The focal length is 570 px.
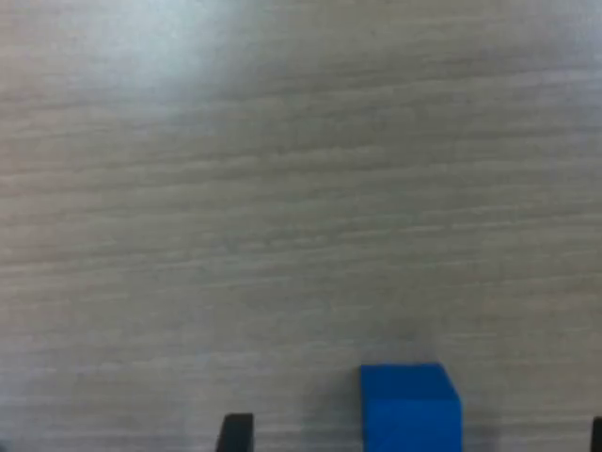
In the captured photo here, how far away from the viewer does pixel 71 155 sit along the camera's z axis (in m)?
0.17

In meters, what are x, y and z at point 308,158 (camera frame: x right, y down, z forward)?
(0.002, -0.021, 0.170)

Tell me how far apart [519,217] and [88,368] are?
13.9cm

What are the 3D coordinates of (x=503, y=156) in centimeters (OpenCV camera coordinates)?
(5.9, -2.1, 16.8)

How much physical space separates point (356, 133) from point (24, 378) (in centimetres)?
12.8

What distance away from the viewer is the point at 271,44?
166 millimetres

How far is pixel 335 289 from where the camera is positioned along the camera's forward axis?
0.17 meters

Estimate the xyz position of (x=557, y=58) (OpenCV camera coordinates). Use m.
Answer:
(0.073, -0.048, 0.164)

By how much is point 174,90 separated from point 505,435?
14.5cm

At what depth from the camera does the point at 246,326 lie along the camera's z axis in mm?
178

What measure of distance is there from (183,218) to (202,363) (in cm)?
4.6

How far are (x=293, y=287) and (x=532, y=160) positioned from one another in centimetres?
8.0

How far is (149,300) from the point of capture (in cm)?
17.8

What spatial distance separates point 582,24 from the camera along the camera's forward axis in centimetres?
16.3

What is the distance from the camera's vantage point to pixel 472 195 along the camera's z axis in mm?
170

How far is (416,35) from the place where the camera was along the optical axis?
0.541 feet

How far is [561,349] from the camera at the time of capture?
17.5 centimetres

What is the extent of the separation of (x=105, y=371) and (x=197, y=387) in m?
0.03
